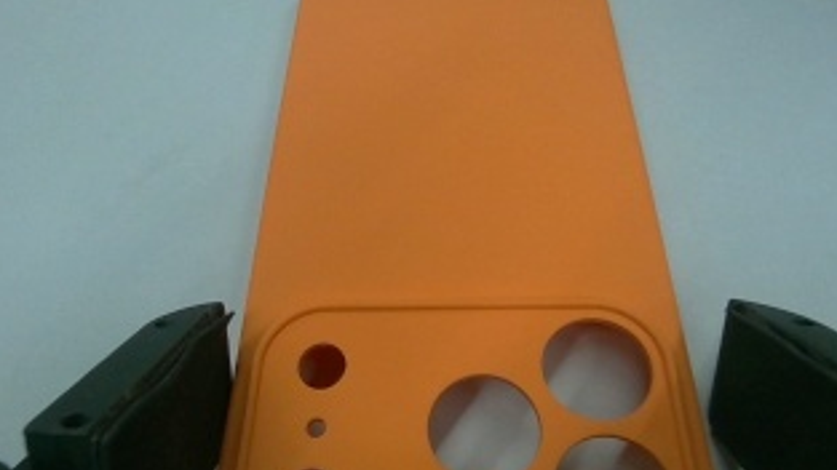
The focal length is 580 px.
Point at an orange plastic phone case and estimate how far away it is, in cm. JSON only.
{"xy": [461, 233], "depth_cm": 9.5}
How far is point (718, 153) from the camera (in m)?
0.128
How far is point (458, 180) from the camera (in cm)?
10.1
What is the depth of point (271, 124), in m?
0.138
